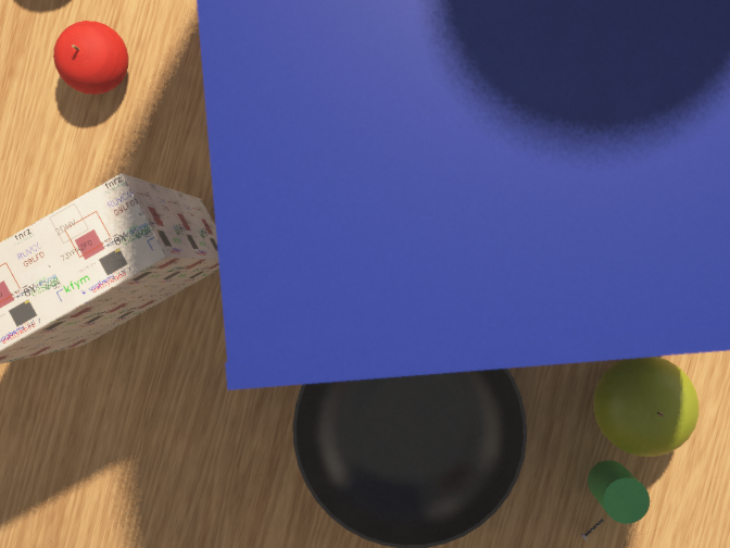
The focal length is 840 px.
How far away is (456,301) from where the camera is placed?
22.4 cm

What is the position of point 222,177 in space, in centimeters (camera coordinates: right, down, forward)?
(-3.8, -2.6, 22.8)

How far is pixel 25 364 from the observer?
0.766 metres

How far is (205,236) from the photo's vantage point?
0.692 m

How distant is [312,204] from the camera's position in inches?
8.90

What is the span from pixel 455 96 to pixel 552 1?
0.116ft

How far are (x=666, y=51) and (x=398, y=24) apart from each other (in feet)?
0.232

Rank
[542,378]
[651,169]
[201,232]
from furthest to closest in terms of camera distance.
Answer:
[542,378] > [201,232] > [651,169]

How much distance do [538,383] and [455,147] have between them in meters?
0.543

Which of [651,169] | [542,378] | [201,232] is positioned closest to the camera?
[651,169]

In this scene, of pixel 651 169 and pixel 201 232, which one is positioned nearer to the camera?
pixel 651 169

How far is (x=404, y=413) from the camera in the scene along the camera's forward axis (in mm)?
739

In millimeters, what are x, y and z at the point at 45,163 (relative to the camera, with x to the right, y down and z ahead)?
(-289, -99, 763)

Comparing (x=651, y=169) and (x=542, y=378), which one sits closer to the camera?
(x=651, y=169)

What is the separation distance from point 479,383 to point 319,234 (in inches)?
20.48

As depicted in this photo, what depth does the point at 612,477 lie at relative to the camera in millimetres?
680

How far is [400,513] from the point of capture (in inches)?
28.49

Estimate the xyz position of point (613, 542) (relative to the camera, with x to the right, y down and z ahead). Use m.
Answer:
(0.216, 0.233, 0.732)

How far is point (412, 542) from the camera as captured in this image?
2.292 feet

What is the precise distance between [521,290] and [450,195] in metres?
0.032

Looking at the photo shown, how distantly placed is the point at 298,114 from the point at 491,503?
540 mm

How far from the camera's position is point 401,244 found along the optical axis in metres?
0.224
